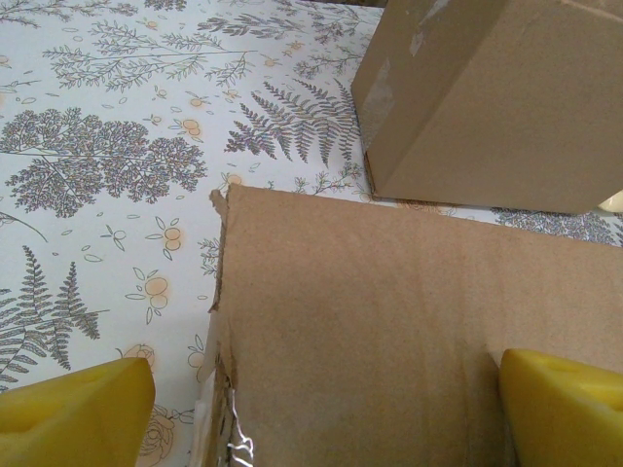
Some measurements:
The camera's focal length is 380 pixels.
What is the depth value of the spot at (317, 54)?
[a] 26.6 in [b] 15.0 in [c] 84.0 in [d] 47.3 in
[b] 15.0 in
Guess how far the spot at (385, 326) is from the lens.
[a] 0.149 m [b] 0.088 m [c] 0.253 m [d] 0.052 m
[b] 0.088 m
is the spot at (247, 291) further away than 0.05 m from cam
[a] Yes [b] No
[a] Yes
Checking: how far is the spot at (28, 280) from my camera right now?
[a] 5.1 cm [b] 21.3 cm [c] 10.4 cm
[b] 21.3 cm
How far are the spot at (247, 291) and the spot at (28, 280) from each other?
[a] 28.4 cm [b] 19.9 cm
[b] 19.9 cm
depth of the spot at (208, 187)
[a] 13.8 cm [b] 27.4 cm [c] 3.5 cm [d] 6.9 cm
[b] 27.4 cm
